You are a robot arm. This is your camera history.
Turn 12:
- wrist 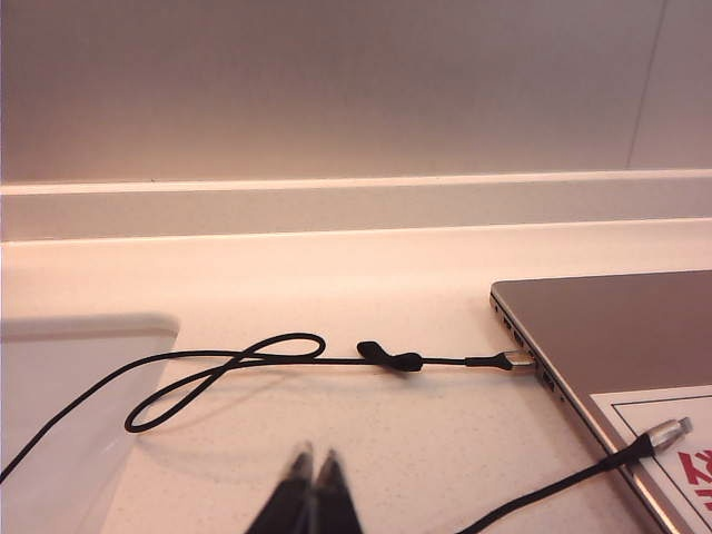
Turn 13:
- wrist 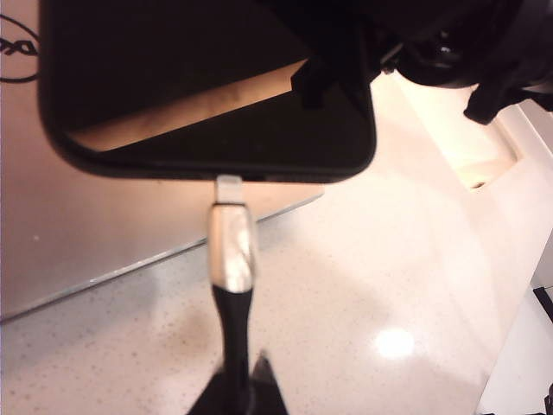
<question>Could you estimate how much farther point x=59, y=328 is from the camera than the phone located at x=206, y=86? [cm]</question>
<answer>Approx. 7.1 cm.</answer>
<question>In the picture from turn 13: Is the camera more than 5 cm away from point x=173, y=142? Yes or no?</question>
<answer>Yes.</answer>
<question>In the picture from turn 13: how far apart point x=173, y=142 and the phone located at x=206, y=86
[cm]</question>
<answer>Approx. 1.6 cm.</answer>
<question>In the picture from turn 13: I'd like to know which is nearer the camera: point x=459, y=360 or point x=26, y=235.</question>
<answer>Point x=26, y=235.</answer>
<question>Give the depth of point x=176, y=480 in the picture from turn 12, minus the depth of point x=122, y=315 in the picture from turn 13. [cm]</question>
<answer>6.6 cm.</answer>
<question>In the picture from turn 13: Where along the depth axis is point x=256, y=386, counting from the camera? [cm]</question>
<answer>Approx. 8.2 cm.</answer>
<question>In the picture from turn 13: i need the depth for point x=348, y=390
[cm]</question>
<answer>Approx. 23.3 cm.</answer>
